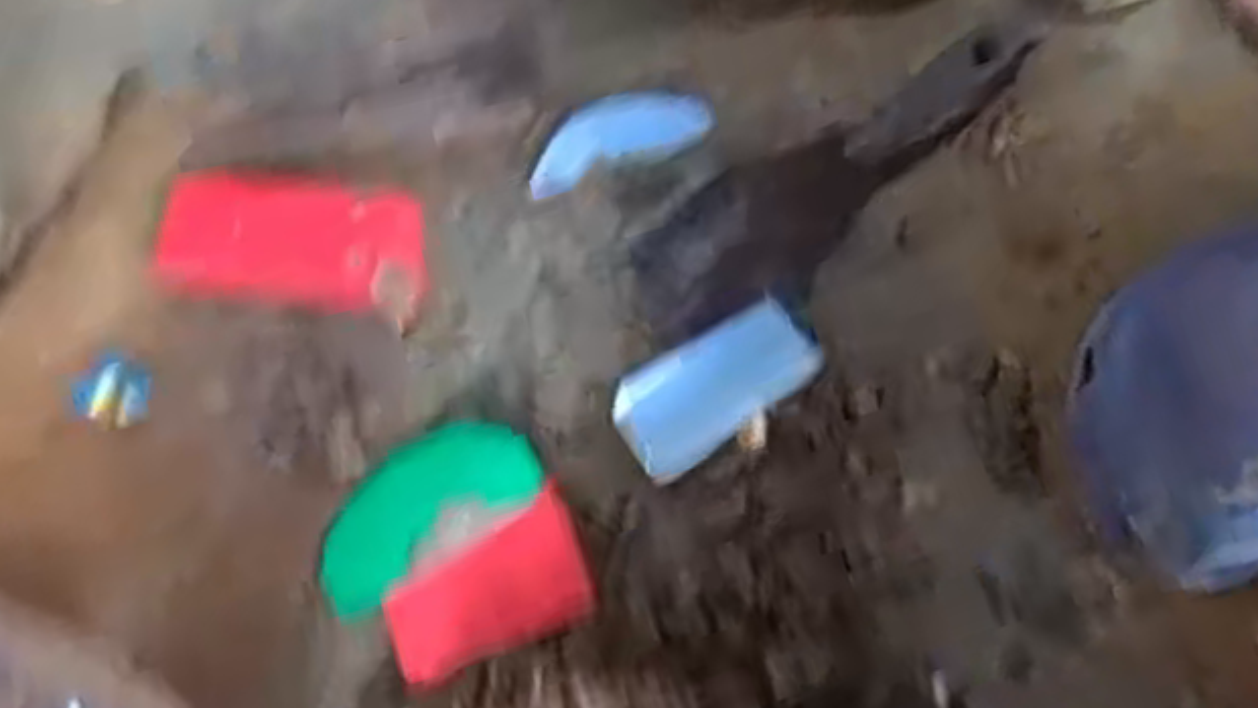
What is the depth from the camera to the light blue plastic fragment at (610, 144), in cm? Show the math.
Edges: (529, 174), (714, 112)
True size parallel to the image plane ≈ 8.1 cm
Size in pixels = √((714 - 529)² + (174 - 112)²) = 195 px
Focal length ≈ 1530 px
Distance = focal length · true size / size in pixels = 1530 · 8.1 / 195 = 63.6 cm
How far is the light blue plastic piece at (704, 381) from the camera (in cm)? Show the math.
Edges: (627, 447), (809, 330)
True size parallel to the image plane ≈ 8.2 cm
Size in pixels = √((809 - 627)² + (447 - 330)²) = 216 px
Distance = focal length · true size / size in pixels = 1530 · 8.2 / 216 = 58.1 cm
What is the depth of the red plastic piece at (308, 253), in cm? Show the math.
Edges: (159, 224), (425, 258)
True size parallel to the image plane ≈ 10.8 cm
Size in pixels = √((425 - 159)² + (258 - 224)²) = 268 px
Distance = focal length · true size / size in pixels = 1530 · 10.8 / 268 = 61.7 cm
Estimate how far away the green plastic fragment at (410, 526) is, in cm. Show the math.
Edges: (321, 589), (529, 440)
True size parallel to the image plane ≈ 9.5 cm
Size in pixels = √((529 - 321)² + (589 - 440)²) = 256 px
Distance = focal length · true size / size in pixels = 1530 · 9.5 / 256 = 56.8 cm
